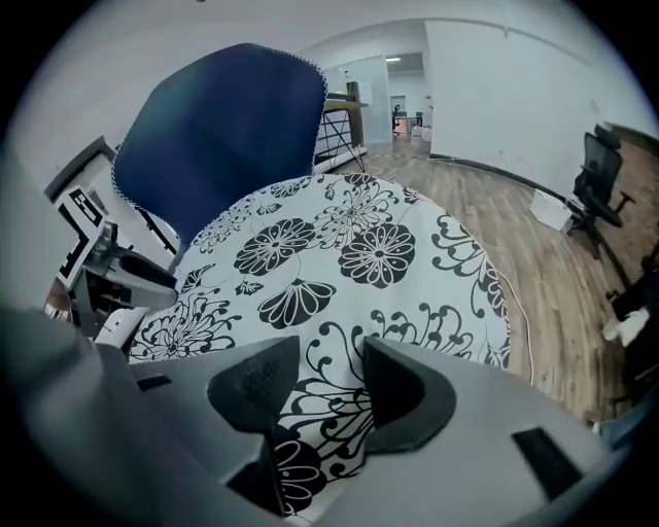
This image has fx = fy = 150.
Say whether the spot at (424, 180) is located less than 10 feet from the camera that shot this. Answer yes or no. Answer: yes
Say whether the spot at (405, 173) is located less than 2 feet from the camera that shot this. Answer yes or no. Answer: no
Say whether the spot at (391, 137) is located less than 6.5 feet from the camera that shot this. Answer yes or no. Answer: no
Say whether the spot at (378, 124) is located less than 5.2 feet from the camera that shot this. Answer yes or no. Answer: no
